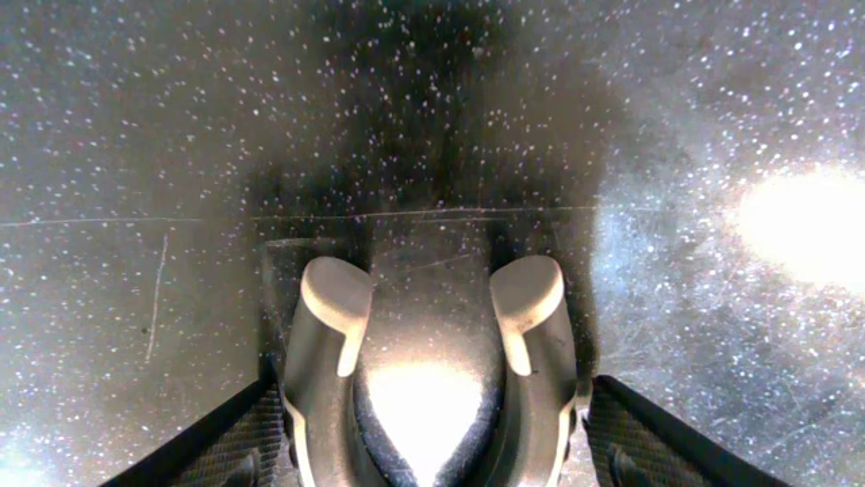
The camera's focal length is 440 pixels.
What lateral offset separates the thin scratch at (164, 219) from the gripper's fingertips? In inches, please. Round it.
left by 2
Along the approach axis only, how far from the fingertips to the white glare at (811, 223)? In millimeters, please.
13
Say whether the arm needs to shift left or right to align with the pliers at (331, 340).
left
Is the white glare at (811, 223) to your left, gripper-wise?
no
